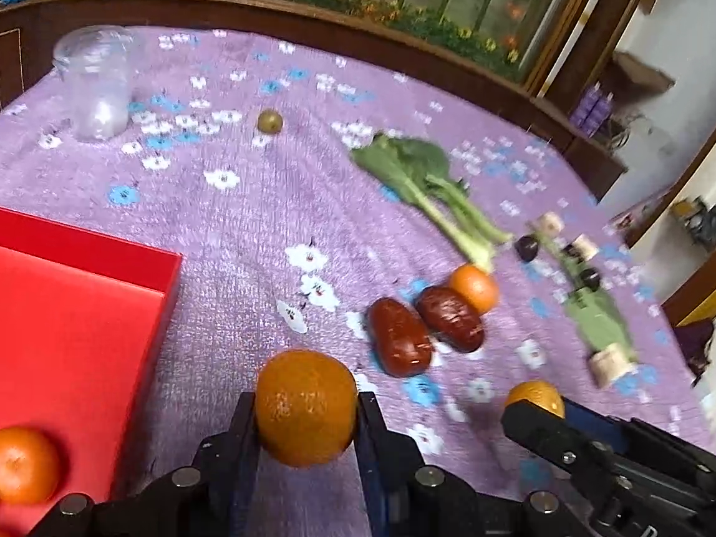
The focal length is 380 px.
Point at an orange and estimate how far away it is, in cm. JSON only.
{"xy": [307, 393], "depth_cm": 10.0}
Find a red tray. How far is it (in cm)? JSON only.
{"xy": [16, 317], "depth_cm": 15.9}
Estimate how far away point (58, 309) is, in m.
0.171
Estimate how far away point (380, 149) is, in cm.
32.8
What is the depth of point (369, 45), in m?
1.026
